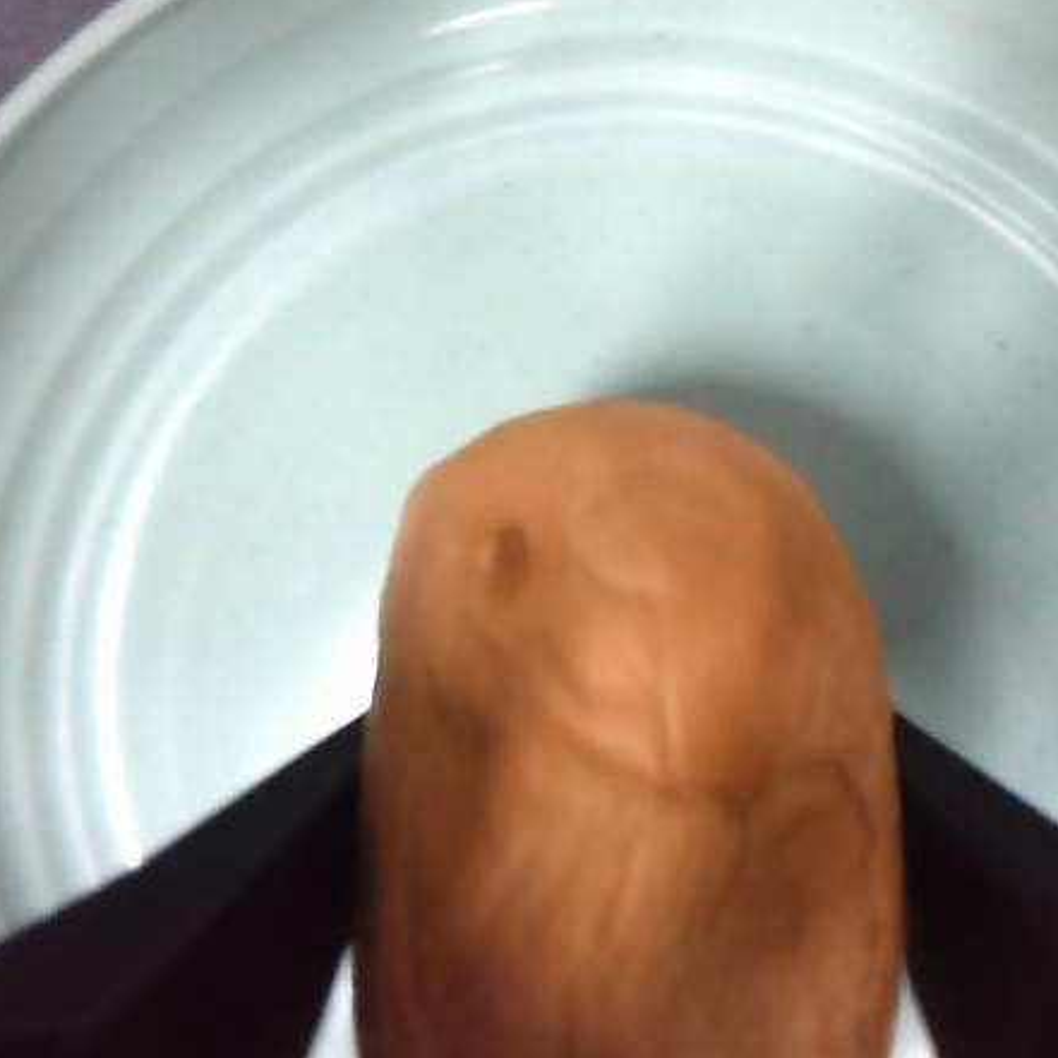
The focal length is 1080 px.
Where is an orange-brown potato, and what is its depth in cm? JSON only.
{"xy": [634, 790], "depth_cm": 7.9}
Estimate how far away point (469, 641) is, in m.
0.087
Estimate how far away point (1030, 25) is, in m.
0.118
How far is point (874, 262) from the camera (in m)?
0.131
